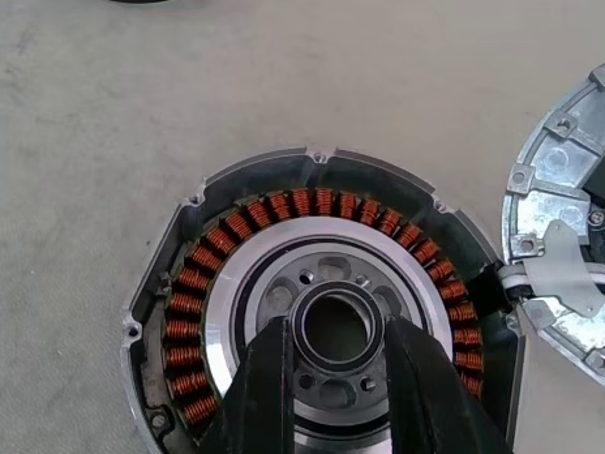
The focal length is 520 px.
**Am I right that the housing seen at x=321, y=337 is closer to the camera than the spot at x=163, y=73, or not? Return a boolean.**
True

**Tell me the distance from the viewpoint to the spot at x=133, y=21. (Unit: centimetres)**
From where the picture was taken, the spot at x=133, y=21 is about 17.5cm away.

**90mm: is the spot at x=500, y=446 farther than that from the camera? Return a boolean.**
False

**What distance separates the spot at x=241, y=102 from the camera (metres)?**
From the lens, the spot at x=241, y=102 is about 0.168m away.

